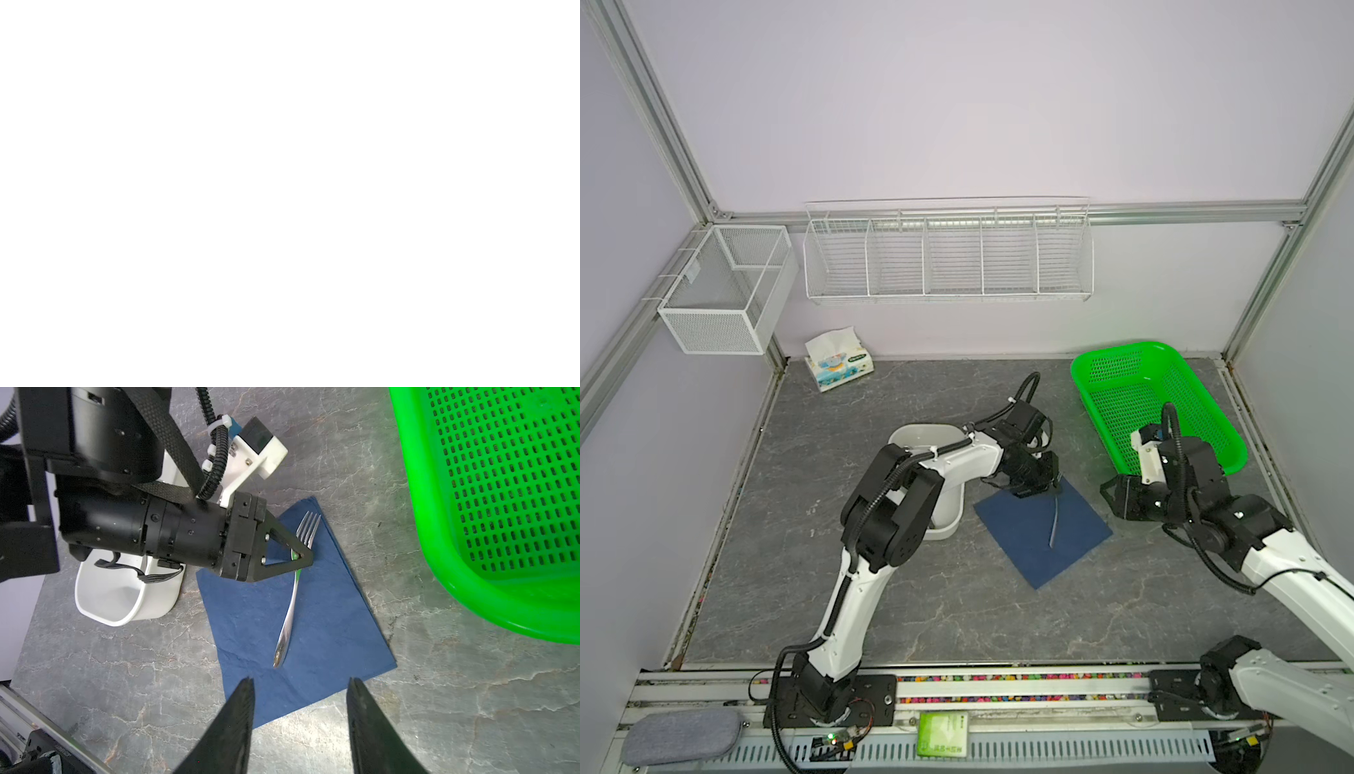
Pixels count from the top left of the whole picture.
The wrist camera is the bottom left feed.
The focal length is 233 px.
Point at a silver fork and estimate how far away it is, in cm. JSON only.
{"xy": [290, 610], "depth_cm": 27.3}
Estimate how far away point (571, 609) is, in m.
0.116
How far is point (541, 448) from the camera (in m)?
0.208
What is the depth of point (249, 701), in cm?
9.2
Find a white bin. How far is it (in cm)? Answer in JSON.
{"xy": [108, 610], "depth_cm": 35.2}
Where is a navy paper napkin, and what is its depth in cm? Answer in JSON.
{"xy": [326, 620], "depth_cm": 25.5}
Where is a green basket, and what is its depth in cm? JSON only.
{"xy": [431, 503], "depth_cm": 14.9}
